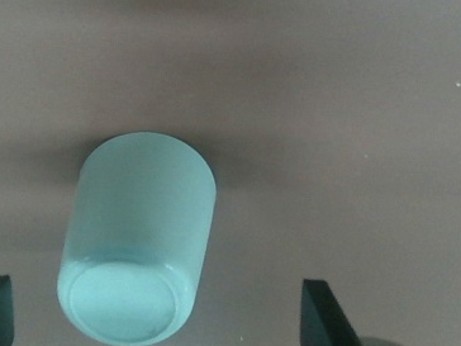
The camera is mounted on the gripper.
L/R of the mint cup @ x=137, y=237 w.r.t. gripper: Left.
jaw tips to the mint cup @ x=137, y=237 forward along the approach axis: 0.027 m.
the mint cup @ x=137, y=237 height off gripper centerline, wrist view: Up 0.008 m.
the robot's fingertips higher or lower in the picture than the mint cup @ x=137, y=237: Lower.
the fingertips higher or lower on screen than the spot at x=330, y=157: Lower.
